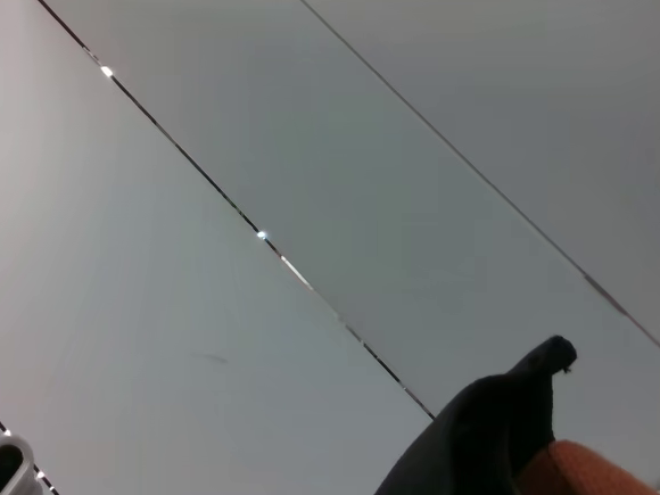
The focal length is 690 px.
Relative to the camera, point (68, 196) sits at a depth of 929 mm.
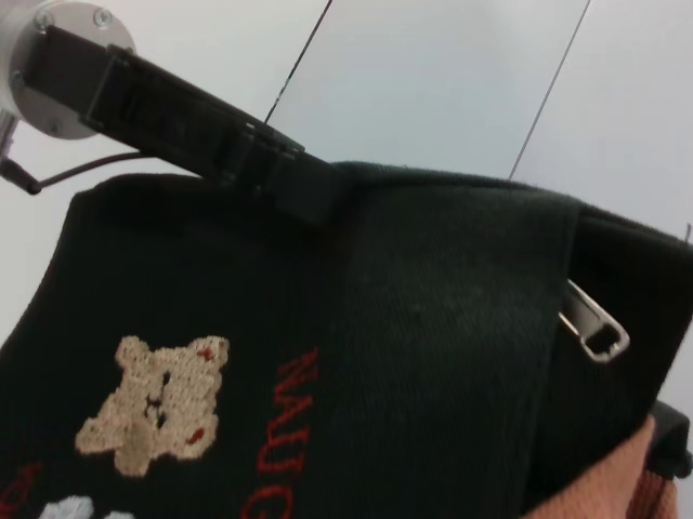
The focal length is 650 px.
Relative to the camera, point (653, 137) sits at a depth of 598 mm.
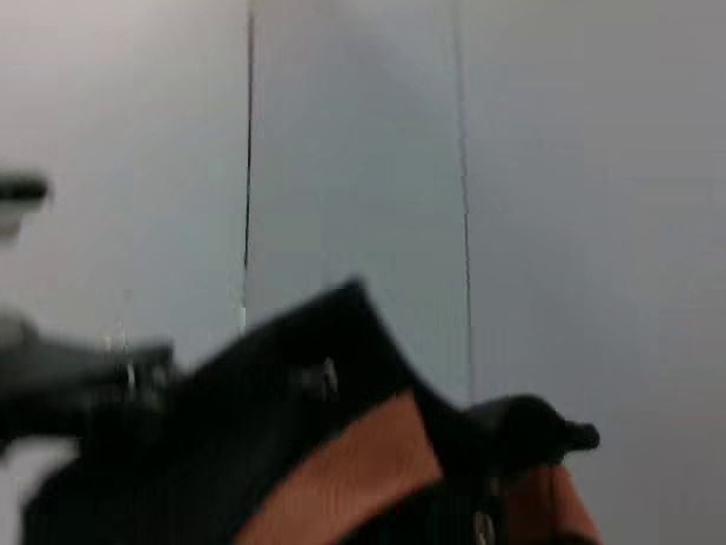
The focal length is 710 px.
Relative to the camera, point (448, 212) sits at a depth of 728 mm.
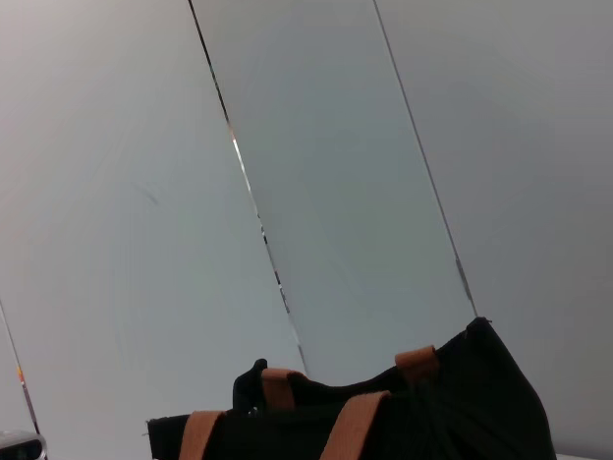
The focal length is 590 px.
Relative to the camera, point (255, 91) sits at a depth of 906 mm.
